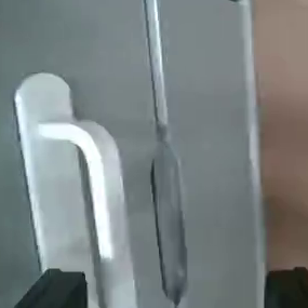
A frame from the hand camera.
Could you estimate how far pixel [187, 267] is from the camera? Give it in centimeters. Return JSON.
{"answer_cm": 29.6}
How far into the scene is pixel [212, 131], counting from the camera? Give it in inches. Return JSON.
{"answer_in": 12.8}
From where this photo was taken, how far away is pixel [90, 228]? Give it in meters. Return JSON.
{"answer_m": 0.201}
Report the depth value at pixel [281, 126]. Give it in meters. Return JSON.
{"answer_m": 0.388}
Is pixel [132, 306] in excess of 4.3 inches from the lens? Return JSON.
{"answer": true}
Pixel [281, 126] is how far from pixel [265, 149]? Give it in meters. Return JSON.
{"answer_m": 0.028}
